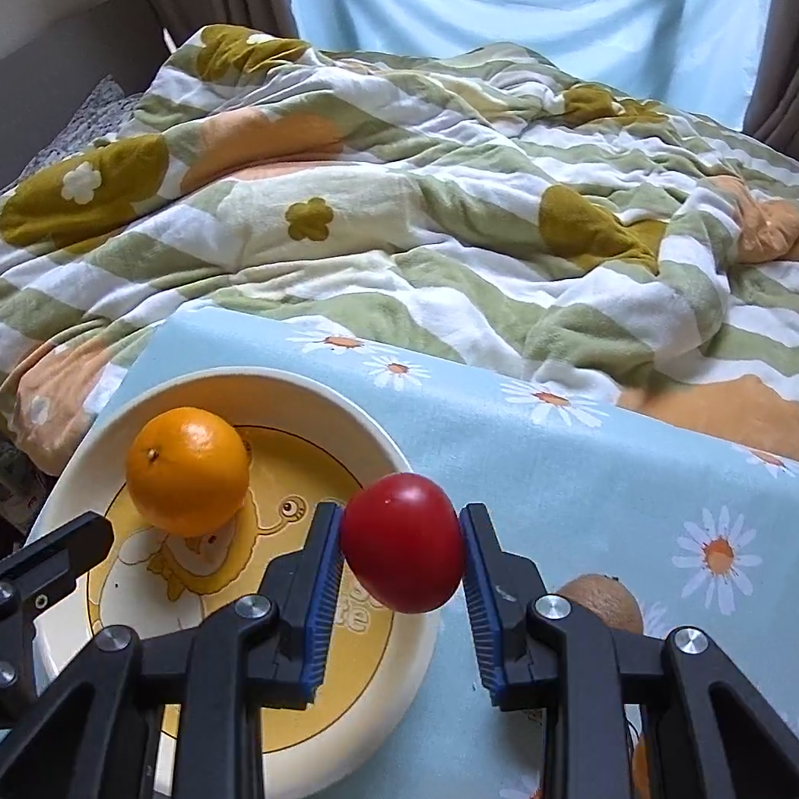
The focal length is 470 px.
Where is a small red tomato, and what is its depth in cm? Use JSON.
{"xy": [402, 542], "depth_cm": 10.1}
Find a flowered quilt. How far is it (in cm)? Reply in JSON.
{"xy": [491, 210], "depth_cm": 54.7}
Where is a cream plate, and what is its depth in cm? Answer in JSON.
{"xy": [313, 446], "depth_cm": 22.2}
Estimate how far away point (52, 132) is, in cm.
79.0
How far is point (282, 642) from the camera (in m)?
0.07
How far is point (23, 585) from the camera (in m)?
0.09
